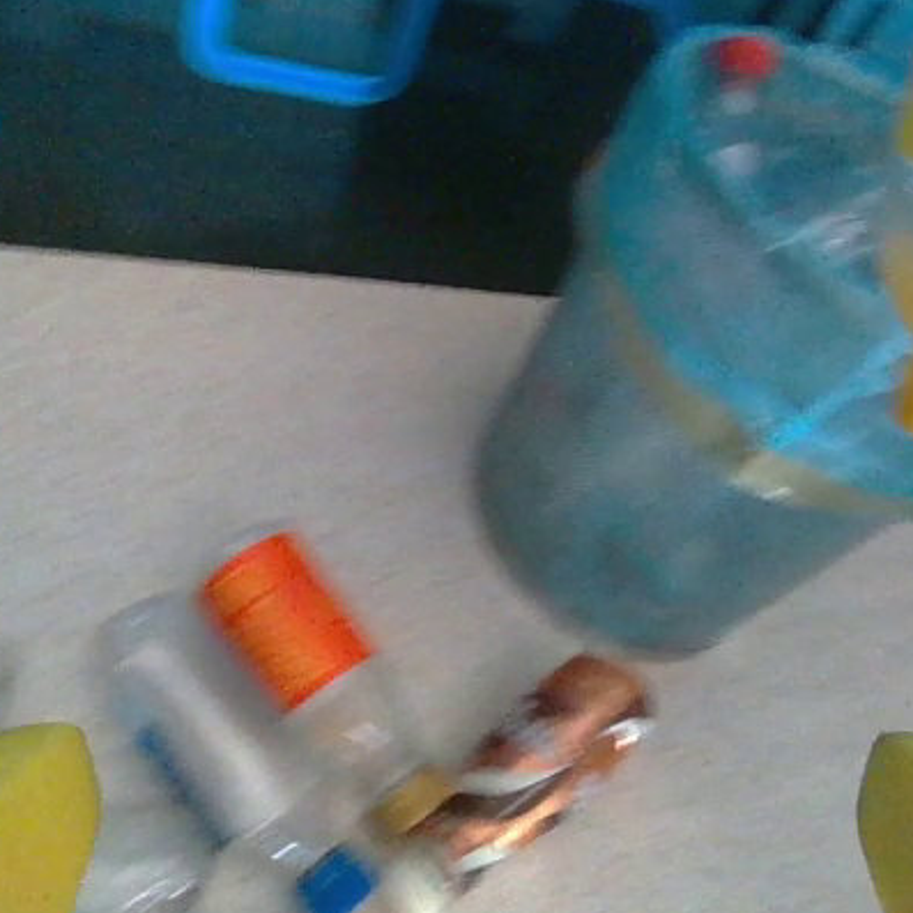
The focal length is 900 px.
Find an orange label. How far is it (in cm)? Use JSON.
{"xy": [270, 605], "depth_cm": 41.7}
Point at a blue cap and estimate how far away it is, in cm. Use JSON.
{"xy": [336, 886], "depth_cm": 37.1}
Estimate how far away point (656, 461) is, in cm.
43.2
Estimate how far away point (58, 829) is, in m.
0.086
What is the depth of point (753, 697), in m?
0.570
